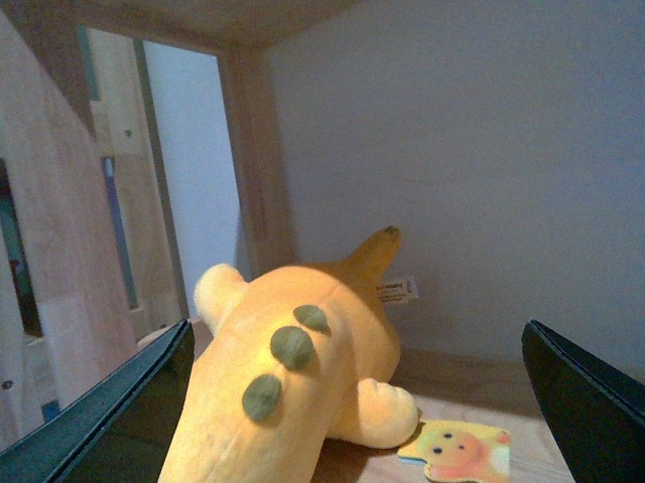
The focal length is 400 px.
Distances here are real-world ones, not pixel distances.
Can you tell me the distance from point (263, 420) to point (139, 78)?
694 millimetres

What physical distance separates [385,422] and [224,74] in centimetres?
45.6

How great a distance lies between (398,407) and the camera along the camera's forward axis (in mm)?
290

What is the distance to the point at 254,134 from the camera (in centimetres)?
55.9

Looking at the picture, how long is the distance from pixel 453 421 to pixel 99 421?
0.312 m

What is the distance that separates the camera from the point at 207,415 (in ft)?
0.688

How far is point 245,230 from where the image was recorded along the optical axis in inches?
21.74

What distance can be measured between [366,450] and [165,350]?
25.8cm

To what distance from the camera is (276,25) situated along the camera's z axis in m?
0.483

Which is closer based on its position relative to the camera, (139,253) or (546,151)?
(546,151)

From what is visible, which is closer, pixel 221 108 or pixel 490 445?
pixel 490 445

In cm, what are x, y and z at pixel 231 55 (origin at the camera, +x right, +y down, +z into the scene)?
(-12.0, -25.0, 52.3)

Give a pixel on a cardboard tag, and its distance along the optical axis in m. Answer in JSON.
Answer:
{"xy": [460, 451], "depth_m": 0.283}

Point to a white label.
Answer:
(397, 292)

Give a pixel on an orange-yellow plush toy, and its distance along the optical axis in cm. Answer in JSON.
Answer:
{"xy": [292, 372], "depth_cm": 22.8}

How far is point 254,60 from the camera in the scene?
0.545 metres

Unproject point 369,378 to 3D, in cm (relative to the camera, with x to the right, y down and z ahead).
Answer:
(3.5, 9.9, 29.9)

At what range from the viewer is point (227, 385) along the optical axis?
221 mm

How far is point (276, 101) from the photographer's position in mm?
553

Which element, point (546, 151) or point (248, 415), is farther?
point (546, 151)
